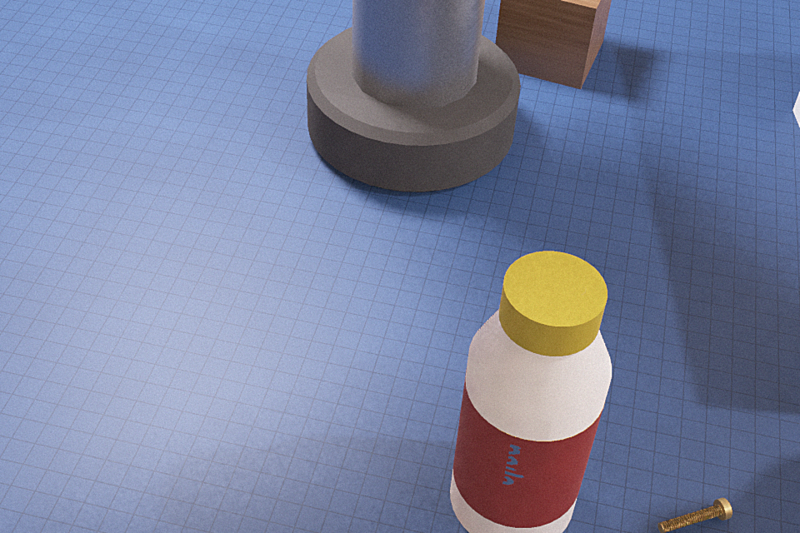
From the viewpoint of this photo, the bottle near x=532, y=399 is three hundred eighteen millimetres away.
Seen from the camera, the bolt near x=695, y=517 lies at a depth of three hundred eighty millimetres.
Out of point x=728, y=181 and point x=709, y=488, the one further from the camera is point x=728, y=181.
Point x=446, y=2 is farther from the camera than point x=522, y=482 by one hundred eight millimetres.
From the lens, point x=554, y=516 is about three hundred sixty-four millimetres away.
